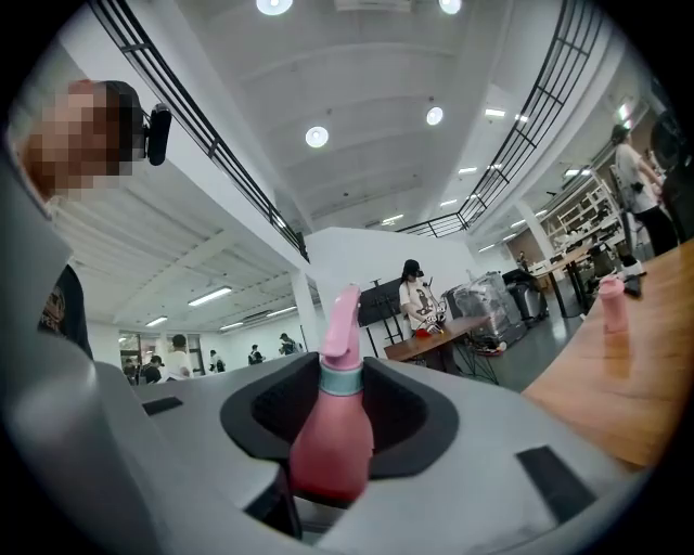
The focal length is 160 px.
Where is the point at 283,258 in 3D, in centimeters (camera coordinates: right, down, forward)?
(-85.2, -24.0, 227.2)

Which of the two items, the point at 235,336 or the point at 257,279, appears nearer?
the point at 257,279

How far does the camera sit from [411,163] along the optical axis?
441.3 cm

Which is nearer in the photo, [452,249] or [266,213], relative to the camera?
[266,213]

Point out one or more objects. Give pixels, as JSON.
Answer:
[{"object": "teal collar", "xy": [339, 376]}]

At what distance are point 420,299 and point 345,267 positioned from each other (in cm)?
199.2

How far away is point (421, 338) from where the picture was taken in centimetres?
154.4

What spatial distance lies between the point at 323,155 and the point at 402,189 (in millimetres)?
3167

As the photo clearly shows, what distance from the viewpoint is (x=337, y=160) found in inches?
155.16

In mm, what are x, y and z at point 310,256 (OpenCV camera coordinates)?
(-760, -445, 3809)

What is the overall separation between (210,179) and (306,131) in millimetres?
3182

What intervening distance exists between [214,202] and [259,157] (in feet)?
9.392

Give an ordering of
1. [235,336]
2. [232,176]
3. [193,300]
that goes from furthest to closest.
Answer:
[235,336], [193,300], [232,176]

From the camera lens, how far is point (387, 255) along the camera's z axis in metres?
3.527

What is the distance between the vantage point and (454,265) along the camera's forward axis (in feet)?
10.672

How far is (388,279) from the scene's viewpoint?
3.385 metres

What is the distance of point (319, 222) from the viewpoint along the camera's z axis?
19.777 ft

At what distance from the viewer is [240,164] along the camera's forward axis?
1.746m
